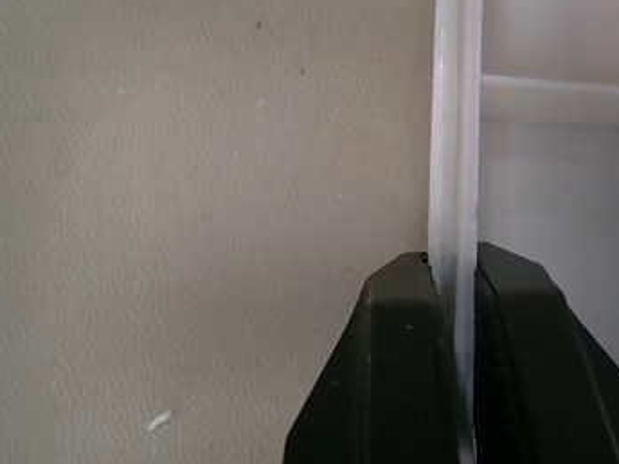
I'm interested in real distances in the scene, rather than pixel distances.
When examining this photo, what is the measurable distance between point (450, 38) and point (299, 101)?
0.084 feet

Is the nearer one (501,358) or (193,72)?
(501,358)

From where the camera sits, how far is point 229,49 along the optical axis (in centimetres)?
11.3

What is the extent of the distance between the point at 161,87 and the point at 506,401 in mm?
73

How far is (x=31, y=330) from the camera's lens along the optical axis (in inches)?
4.24

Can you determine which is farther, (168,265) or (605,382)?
(168,265)

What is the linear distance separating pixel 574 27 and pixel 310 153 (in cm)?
4.9

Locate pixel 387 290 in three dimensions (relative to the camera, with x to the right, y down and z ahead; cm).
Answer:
(0.8, 0.6, 7.6)

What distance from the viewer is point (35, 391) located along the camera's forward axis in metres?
0.106

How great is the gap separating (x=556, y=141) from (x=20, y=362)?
0.087 m

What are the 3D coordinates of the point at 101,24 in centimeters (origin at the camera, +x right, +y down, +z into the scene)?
(-3.2, -3.3, 11.4)

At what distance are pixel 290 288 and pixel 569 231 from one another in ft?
0.145

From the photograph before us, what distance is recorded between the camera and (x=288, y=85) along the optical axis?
0.365ft

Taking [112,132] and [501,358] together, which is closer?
[501,358]

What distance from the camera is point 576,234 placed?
10.8cm

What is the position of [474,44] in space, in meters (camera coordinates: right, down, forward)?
(0.025, -0.029, 0.106)

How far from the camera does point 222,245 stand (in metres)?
0.109

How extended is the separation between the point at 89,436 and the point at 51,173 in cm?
3.9

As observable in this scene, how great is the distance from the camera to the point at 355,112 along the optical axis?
0.110 metres

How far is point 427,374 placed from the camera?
0.210 ft

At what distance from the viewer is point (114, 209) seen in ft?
0.361
